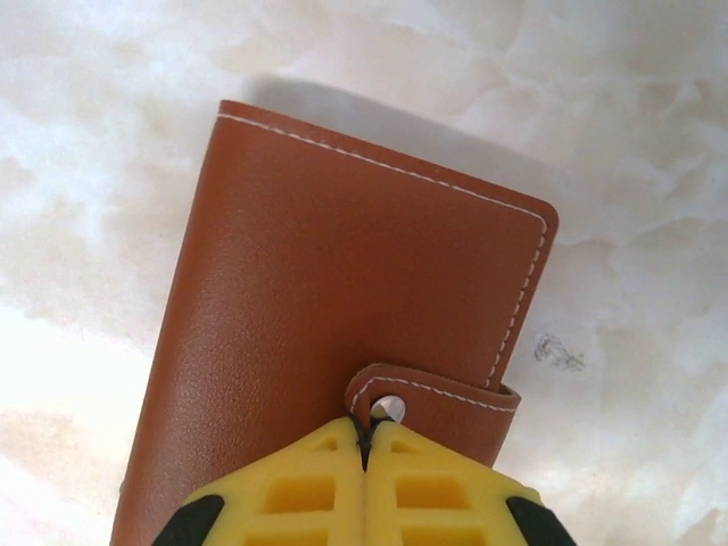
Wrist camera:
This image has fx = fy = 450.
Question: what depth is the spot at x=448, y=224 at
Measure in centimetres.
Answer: Approximately 9.0 cm.

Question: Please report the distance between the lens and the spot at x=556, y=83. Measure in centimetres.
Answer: Around 10.5 cm.

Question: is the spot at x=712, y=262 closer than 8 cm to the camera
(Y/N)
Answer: N.

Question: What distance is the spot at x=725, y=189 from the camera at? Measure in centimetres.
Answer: About 11.3 cm.

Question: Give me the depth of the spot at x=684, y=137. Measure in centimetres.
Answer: Estimated at 11.0 cm.

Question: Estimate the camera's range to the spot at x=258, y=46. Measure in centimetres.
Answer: I'd estimate 9.8 cm.

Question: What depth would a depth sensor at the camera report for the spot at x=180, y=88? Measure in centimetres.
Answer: I'd estimate 9.8 cm.

